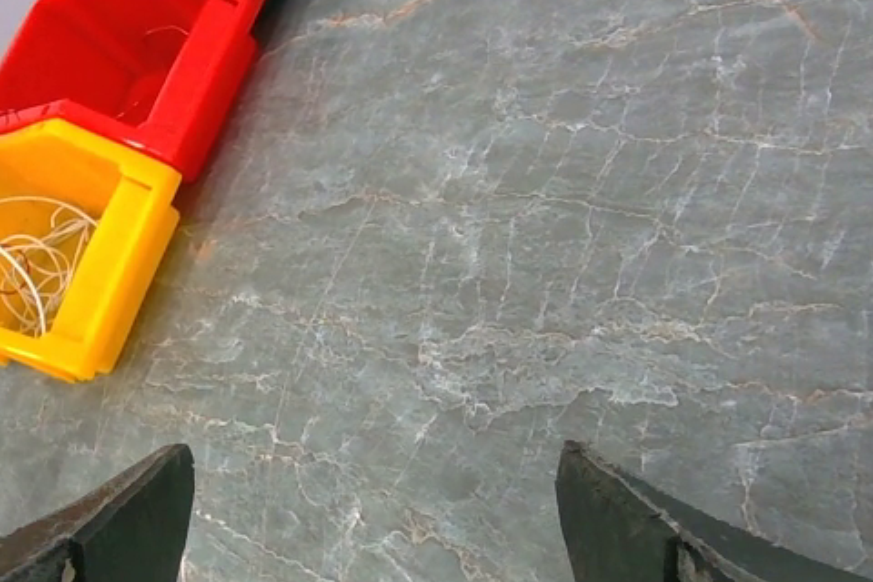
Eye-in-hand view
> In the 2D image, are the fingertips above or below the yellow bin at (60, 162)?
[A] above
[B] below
[B]
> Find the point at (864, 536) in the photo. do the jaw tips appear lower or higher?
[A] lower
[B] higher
[B]
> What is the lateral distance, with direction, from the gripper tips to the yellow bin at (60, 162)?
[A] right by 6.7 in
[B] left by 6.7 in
[B]
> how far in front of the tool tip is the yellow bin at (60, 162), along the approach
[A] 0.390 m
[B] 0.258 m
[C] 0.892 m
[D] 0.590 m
[B]
